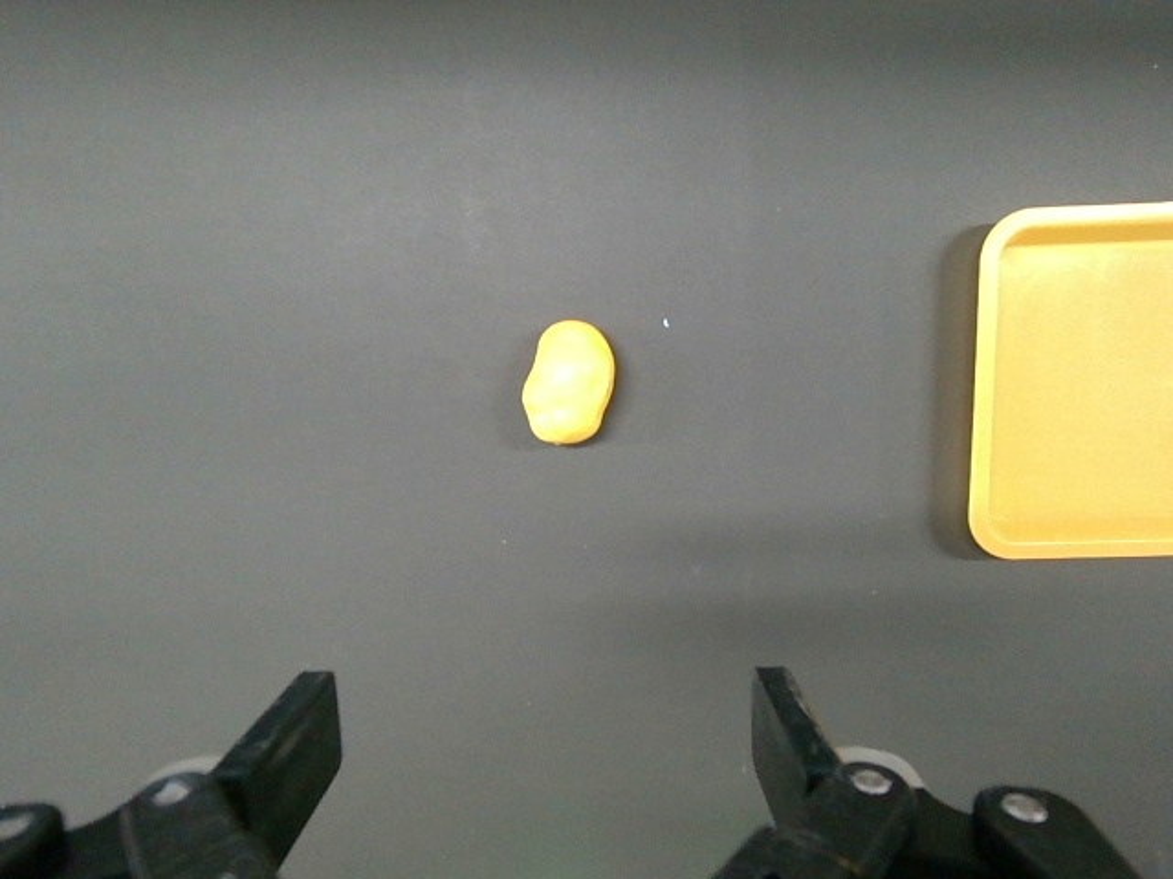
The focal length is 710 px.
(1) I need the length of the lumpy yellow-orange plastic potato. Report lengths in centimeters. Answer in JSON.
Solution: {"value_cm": 9.2}
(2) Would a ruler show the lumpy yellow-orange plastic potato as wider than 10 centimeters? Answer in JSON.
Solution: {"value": false}
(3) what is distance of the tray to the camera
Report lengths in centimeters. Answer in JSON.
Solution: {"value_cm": 54.8}
